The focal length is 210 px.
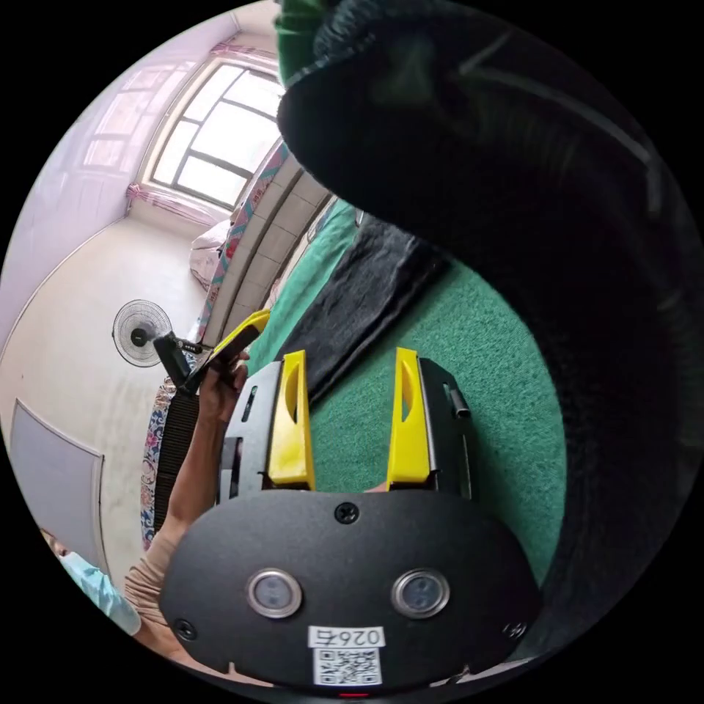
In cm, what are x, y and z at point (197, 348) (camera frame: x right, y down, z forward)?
(-120.2, -5.9, 132.6)

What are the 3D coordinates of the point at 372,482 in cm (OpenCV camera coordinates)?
(1.9, 12.8, 18.6)

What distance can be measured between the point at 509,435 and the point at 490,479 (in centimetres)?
3.4

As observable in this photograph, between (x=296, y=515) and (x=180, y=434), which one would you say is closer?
(x=296, y=515)

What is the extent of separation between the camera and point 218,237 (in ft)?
6.469

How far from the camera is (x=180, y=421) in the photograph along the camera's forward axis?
3.812 ft

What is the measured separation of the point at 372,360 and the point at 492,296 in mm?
144

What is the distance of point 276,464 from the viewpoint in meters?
0.062

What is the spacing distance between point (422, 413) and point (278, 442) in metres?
0.057

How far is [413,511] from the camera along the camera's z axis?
0.044 m

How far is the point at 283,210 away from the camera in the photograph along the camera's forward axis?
40.73 inches

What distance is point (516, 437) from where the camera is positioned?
0.355 ft

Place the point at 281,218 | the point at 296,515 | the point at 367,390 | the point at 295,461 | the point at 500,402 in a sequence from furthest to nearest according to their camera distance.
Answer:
the point at 281,218, the point at 367,390, the point at 500,402, the point at 295,461, the point at 296,515

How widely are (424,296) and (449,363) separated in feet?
0.256

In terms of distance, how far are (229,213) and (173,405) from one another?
9.675ft

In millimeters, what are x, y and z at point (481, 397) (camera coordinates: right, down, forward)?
(97, 31, 138)

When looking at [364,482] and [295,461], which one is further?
[364,482]

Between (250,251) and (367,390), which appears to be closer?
(367,390)

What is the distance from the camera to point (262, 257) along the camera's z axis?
4.037 feet

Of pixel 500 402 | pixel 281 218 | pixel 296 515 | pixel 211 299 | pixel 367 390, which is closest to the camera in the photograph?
pixel 296 515

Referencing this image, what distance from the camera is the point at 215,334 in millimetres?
1581

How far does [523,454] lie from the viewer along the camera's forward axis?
101 millimetres
